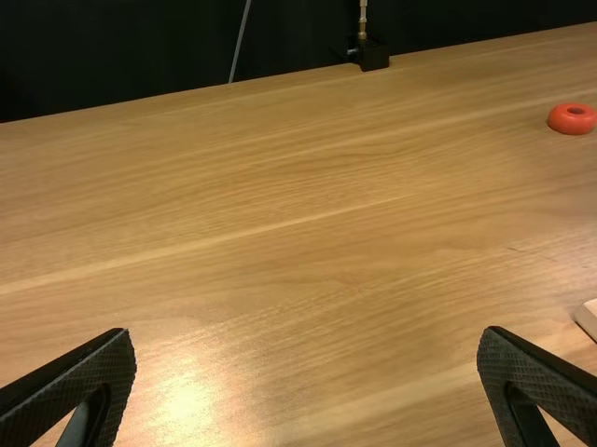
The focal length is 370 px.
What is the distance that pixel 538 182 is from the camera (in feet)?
1.10

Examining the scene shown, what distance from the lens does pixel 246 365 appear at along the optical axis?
225 millimetres

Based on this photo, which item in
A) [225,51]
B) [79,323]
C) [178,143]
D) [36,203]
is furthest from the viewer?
[225,51]

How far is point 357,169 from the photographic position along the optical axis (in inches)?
14.66

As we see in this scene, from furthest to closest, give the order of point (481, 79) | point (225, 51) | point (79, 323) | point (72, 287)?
point (225, 51) > point (481, 79) > point (72, 287) > point (79, 323)

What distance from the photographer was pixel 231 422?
20.0cm

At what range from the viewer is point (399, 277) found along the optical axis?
10.48 inches

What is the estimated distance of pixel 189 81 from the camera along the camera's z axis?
63.9cm

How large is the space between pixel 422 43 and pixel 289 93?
1.148ft

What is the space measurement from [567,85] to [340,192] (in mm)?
377

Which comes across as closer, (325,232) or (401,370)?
(401,370)

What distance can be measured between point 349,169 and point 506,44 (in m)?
0.46

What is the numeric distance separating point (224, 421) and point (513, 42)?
719 mm

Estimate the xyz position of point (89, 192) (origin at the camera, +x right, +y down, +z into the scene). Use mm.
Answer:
(-222, -31, 379)

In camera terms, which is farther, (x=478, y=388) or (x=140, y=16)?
(x=140, y=16)

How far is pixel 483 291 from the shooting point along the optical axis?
251mm

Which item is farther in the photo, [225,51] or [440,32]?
[440,32]

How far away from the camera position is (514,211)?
30.8 centimetres

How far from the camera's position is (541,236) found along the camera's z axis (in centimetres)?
28.5

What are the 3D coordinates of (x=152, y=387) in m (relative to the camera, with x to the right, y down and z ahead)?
(-0.090, 0.100, 0.218)

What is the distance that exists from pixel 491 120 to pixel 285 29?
410mm

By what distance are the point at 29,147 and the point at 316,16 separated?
0.50m

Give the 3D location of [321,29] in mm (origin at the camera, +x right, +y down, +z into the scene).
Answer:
(36, -353, 664)
